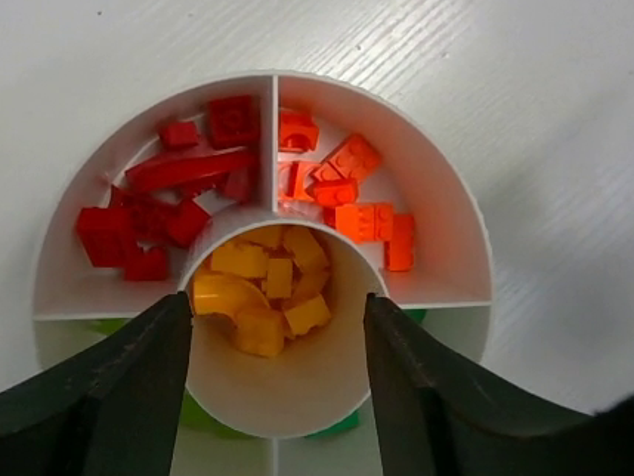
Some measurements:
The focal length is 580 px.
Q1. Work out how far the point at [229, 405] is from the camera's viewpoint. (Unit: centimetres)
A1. Maybe 16.9cm.

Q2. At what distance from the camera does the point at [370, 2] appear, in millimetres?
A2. Depth: 268mm.

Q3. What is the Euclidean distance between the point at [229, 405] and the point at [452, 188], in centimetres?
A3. Roughly 10.0cm in a straight line.

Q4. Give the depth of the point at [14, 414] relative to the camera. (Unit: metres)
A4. Depth: 0.072m.

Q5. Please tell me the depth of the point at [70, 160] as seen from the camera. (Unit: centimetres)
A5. Maybe 25.2cm.

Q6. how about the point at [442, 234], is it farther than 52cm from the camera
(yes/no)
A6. No.

